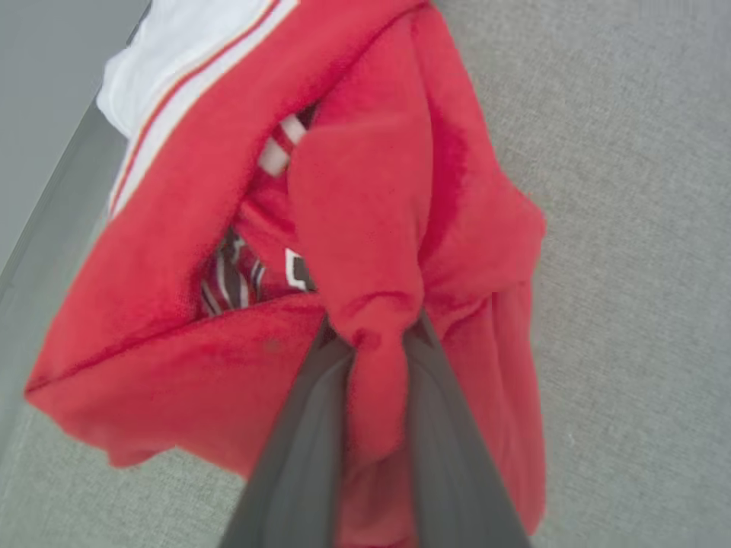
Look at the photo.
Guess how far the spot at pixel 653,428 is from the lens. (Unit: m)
Roughly 0.150 meters.

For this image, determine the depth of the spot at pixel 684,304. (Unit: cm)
Approximately 14.9 centimeters.

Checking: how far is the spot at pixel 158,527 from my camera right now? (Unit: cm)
Depth: 16.9 centimeters.

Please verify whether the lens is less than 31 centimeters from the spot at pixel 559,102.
Yes

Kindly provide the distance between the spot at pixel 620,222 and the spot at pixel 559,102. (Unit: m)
They're about 0.059 meters apart.

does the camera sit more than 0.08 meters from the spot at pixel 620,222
Yes

